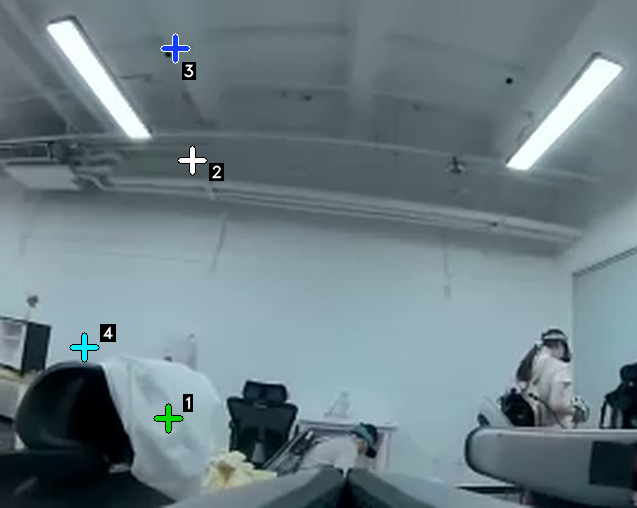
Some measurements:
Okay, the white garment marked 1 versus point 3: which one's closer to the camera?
It looks like the white garment marked 1 is nearer.
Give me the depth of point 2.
Somewhere near 434 cm.
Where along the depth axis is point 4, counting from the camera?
About 373 cm.
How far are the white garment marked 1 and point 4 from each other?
Close to 413 cm.
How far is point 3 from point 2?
Somewhere around 146 cm.
